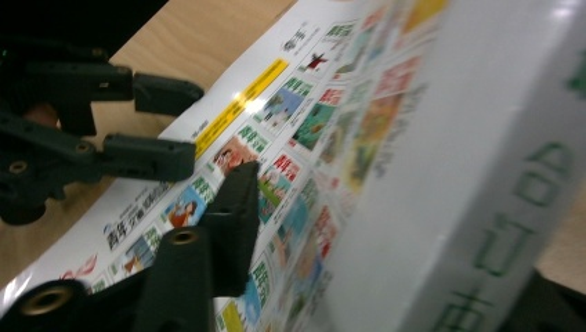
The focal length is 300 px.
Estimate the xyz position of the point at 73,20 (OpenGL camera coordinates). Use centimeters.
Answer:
(-67.9, 45.9, -92.9)

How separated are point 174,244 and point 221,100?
12.8cm

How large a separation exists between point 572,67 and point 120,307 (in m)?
0.09

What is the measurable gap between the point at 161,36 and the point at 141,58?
0.03 metres

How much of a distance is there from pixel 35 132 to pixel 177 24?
0.628 feet

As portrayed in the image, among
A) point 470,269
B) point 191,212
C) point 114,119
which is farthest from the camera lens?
point 114,119

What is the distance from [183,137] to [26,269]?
0.457 feet

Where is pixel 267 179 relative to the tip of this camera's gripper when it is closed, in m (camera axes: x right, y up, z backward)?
(-0.021, 0.002, -0.041)

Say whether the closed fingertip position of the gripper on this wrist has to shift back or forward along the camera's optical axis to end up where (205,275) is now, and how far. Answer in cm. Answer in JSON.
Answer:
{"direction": "back", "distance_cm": 5.3}

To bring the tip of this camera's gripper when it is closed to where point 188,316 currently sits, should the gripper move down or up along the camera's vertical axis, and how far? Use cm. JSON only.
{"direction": "down", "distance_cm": 1.7}

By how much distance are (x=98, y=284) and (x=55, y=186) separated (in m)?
0.06

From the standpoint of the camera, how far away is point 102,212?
0.606ft

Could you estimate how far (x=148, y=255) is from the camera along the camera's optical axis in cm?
15.7

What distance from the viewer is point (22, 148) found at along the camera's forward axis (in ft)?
0.42

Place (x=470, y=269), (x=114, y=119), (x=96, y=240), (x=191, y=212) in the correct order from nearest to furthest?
(x=470, y=269)
(x=191, y=212)
(x=96, y=240)
(x=114, y=119)

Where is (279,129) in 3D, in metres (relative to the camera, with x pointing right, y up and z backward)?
(-0.006, 0.020, -0.163)

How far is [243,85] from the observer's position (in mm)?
184

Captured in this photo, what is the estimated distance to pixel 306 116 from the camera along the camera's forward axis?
160 mm

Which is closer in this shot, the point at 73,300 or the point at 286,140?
the point at 73,300

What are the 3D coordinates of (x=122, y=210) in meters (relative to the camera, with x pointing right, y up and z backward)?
(-0.101, -0.026, -0.178)

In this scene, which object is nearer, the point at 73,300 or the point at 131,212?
the point at 73,300

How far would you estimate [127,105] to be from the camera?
0.814 ft

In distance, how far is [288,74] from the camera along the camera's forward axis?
179 mm

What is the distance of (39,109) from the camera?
0.17 meters

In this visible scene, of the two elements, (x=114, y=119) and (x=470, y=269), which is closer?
(x=470, y=269)

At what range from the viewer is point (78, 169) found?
0.13m

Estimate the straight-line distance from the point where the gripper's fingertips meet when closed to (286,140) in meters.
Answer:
0.05
